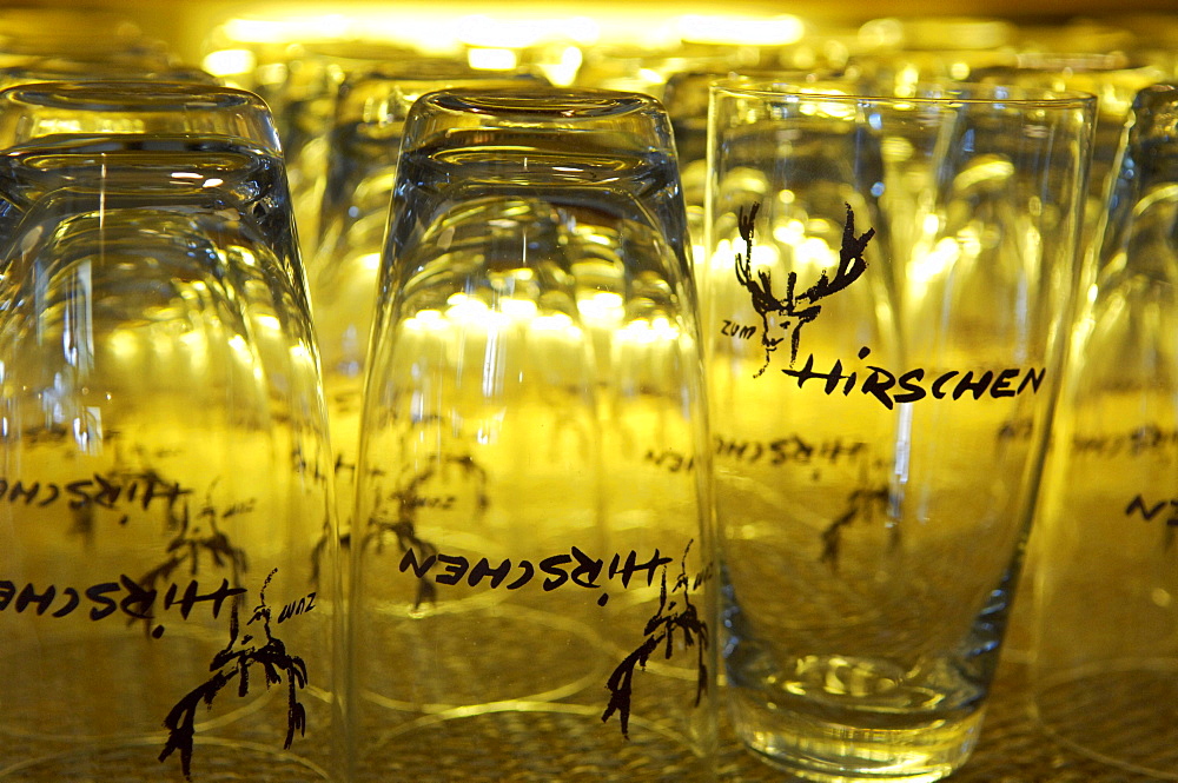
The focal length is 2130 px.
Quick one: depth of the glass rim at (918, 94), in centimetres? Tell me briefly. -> The camera is separated from the glass rim at (918, 94) by 39.2 centimetres.
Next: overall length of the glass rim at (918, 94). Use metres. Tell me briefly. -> The real-world length of the glass rim at (918, 94) comes to approximately 0.070 metres.
